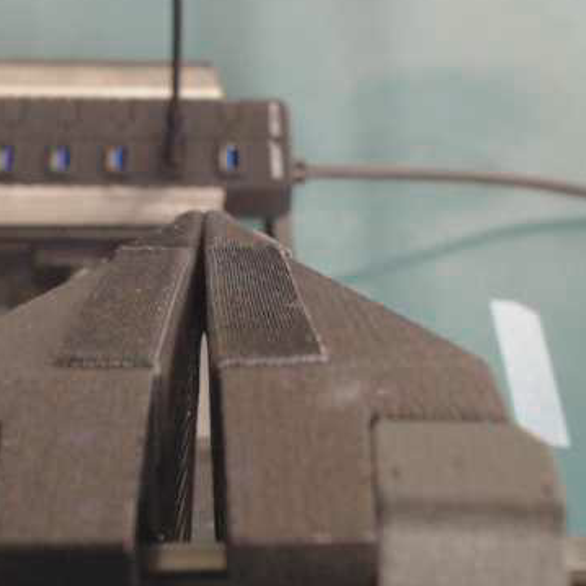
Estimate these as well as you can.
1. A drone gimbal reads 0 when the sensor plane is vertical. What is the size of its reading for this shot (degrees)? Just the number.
57
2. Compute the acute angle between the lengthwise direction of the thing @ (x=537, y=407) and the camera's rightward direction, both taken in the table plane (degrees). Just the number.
85
